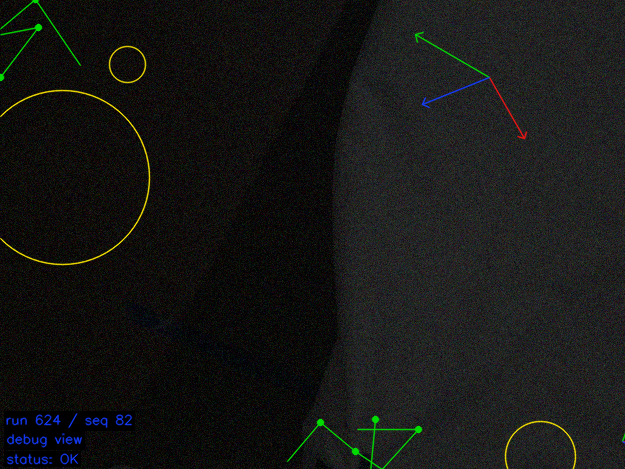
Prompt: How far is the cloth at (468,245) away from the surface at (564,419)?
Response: around 0.107 meters

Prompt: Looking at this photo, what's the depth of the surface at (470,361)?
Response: around 0.216 meters

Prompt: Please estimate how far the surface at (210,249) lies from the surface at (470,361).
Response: around 0.141 meters

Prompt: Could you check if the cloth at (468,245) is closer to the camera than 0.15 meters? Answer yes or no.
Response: no

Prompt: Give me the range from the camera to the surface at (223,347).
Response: around 0.249 meters

